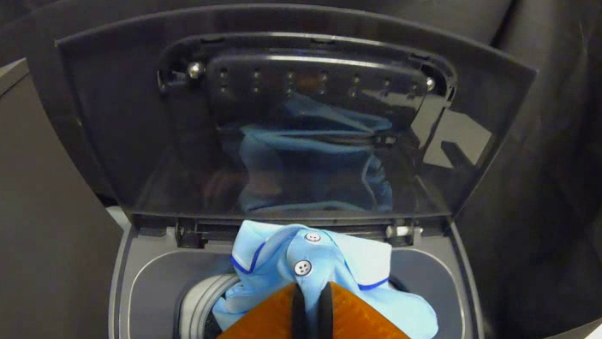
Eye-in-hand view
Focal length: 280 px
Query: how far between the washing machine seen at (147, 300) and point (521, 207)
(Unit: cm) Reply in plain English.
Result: I get 85.1 cm.
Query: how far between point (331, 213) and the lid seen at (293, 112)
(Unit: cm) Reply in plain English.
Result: I get 13.2 cm.
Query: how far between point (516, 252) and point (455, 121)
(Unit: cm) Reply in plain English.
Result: I get 71.0 cm.
